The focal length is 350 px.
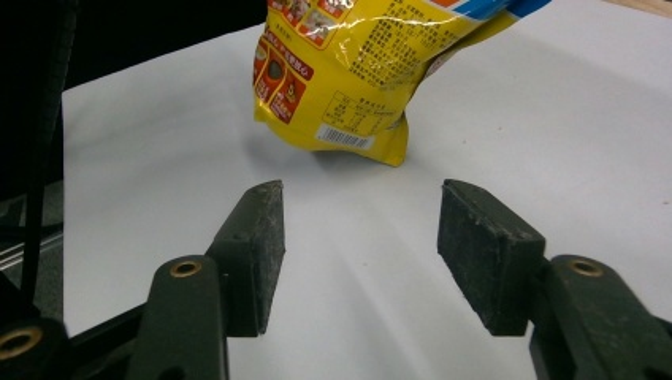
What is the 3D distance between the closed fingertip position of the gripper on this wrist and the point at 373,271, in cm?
7.6

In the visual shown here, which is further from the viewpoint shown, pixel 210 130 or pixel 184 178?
pixel 210 130

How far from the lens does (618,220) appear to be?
0.584 ft

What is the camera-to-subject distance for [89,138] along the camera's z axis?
0.293 meters

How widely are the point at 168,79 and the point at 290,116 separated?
0.724ft

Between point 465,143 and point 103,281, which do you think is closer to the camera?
point 103,281

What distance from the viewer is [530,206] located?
19.1cm

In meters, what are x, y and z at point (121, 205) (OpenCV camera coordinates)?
(-0.148, 0.011, 0.237)

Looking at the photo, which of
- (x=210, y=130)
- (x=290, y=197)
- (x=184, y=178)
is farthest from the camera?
(x=210, y=130)

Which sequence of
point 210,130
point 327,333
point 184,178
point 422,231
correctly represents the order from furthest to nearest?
1. point 210,130
2. point 184,178
3. point 422,231
4. point 327,333

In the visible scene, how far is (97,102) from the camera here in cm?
33.1

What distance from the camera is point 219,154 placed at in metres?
0.258

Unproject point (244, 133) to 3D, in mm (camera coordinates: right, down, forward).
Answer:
(-71, -44, 270)

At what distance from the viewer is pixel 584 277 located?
63 millimetres

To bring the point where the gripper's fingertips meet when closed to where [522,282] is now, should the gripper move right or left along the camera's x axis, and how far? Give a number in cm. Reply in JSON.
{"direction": "right", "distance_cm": 3.0}

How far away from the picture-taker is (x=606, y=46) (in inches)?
11.17

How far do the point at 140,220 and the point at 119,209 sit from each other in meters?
0.023

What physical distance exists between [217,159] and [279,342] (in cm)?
14.6

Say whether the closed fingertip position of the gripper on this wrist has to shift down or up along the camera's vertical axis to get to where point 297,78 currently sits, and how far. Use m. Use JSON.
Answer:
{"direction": "up", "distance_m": 0.062}

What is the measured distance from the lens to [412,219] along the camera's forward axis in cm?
19.7

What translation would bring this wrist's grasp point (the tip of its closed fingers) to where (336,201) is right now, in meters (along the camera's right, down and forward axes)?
(-0.008, 0.001, 0.100)

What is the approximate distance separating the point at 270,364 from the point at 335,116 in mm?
124

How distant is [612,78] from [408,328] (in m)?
0.248

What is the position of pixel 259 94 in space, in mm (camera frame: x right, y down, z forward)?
(-42, -53, 190)

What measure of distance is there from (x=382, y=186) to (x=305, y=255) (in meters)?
0.065

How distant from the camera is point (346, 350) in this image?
0.155 m
